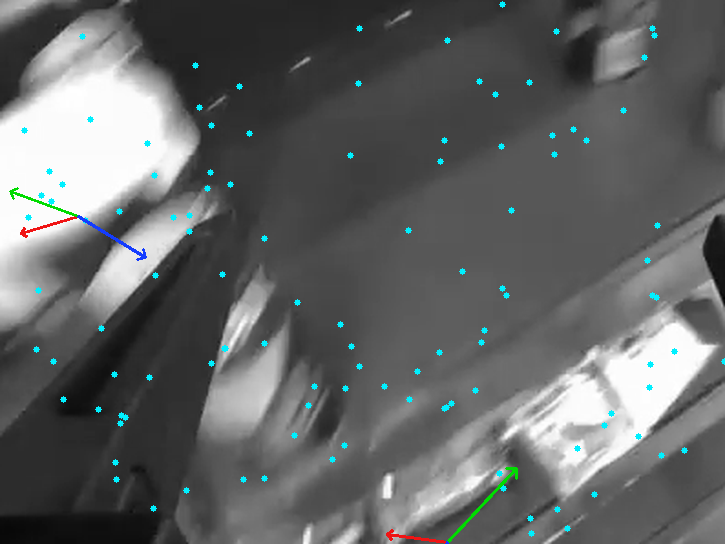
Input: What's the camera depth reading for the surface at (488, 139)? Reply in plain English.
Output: It's 45.8 cm away.
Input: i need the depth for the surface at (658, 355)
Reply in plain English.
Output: That's 71.2 cm.
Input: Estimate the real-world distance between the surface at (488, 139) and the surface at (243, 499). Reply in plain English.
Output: approx 30.4 cm
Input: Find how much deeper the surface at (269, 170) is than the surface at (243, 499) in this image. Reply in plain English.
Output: 17.5 cm more distance.
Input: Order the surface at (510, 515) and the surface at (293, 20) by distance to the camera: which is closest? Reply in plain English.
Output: Pretty sure it's the surface at (293, 20).
